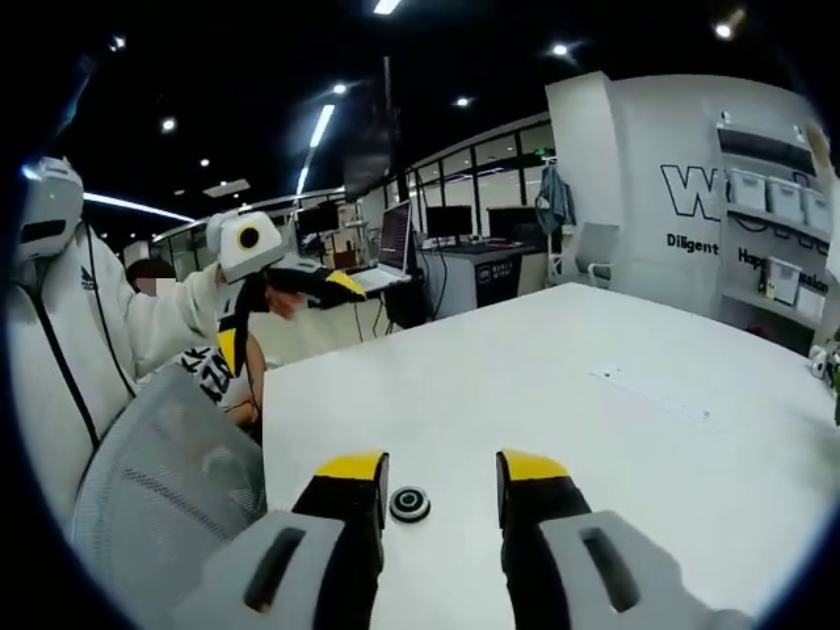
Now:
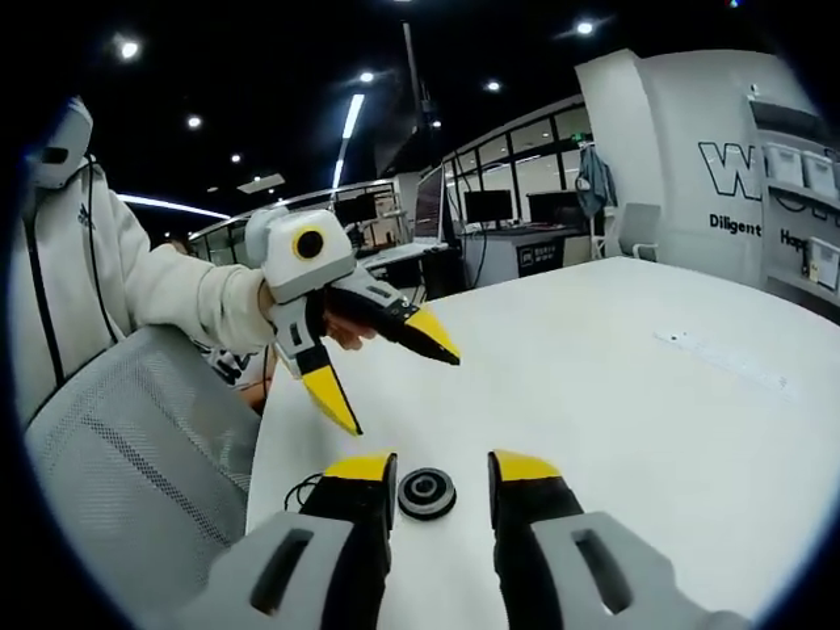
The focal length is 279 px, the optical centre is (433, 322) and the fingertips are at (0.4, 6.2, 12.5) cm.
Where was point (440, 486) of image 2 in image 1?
[419, 499]
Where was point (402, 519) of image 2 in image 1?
[392, 521]
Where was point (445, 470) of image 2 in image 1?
[422, 487]
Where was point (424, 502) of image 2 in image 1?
[409, 510]
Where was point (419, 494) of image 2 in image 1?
[405, 504]
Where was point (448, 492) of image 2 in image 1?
[425, 502]
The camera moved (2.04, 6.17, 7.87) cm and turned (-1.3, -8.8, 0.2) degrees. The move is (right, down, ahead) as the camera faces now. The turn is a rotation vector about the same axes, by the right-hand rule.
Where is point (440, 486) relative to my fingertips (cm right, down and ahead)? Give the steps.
Same point in image 1: (419, 499)
Lens distortion: too large to triangulate
Depth: about 17.8 cm
Right of the camera: about 0.5 cm
Down from the camera: about 11.9 cm
From the fingertips = (right, down, depth) - fingertips = (0.5, 11.9, 17.8) - (0.4, 6.2, 12.5) = (0.1, 5.7, 5.3) cm
Between the fingers? no
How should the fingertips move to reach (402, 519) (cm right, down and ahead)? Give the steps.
Same point in image 1: (392, 521)
Lens distortion: too large to triangulate
Depth: about 16.9 cm
Right of the camera: about -2.3 cm
Down from the camera: about 14.6 cm
From the fingertips = (right, down, depth) - fingertips = (-2.3, 14.6, 16.9) - (0.4, 6.2, 12.5) = (-2.7, 8.4, 4.4) cm
Between the fingers? no
